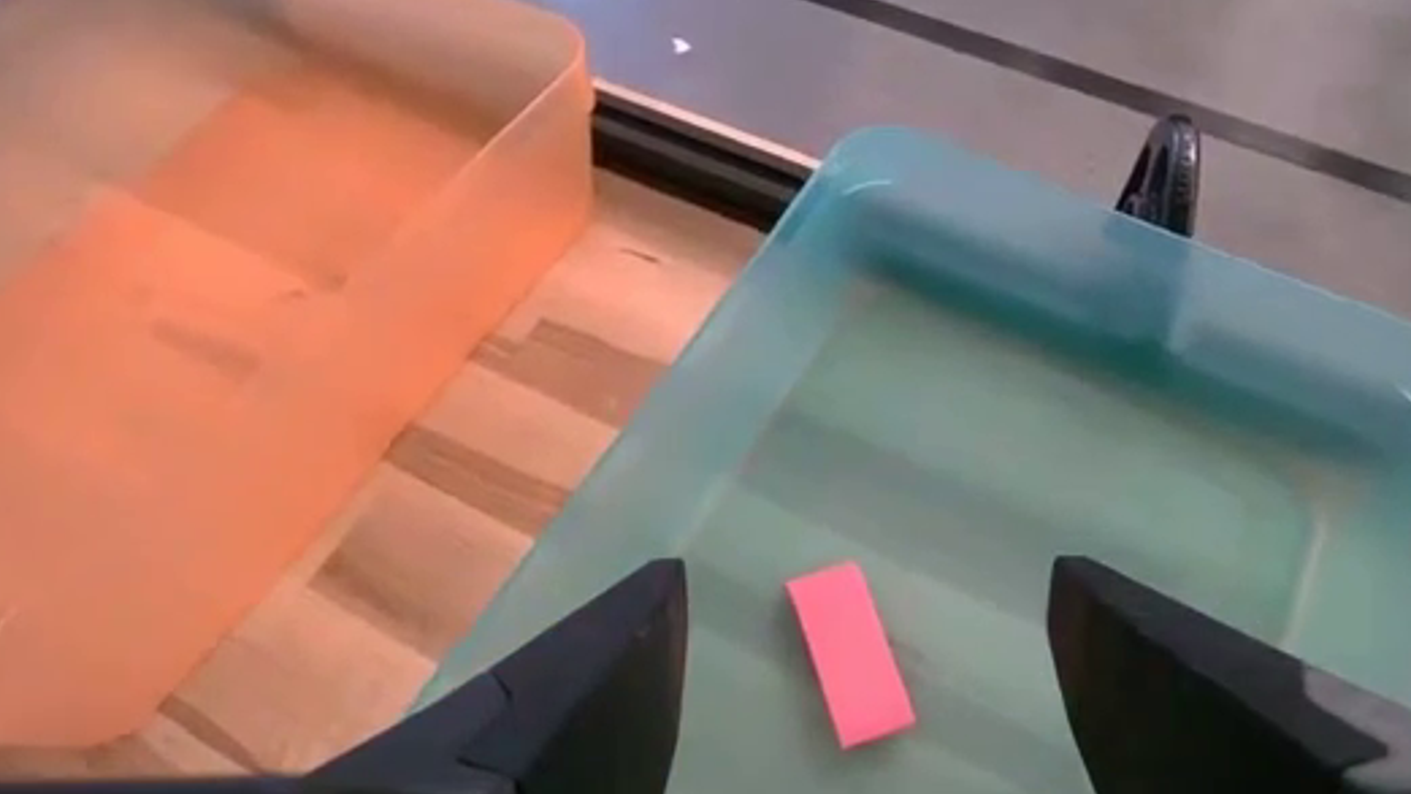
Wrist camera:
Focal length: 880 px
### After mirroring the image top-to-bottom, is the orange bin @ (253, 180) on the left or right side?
Left.

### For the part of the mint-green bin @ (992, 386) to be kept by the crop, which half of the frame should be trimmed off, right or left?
Left.

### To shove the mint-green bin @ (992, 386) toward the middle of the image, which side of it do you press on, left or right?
Right.

